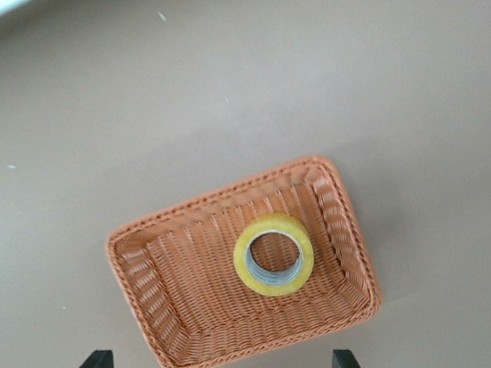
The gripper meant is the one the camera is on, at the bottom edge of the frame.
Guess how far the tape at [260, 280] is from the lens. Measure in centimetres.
Roughly 52.6 cm

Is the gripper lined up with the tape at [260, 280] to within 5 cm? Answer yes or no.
No

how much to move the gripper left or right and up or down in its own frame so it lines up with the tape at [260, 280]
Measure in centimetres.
2.8 cm to the right and 5.8 cm down

